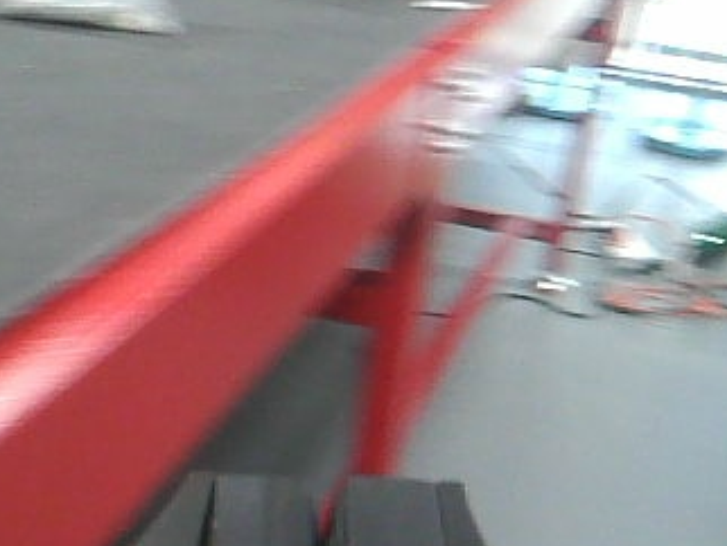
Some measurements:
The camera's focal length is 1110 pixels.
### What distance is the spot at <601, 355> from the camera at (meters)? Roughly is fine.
Roughly 2.09 m.

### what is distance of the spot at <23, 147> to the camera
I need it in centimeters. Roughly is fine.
Roughly 57 cm.

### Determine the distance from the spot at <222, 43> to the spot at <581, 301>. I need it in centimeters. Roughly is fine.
Roughly 159 cm.

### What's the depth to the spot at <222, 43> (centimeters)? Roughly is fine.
Roughly 82 cm.

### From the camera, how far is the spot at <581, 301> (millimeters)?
Roughly 2296 mm.

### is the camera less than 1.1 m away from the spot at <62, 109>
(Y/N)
Y.

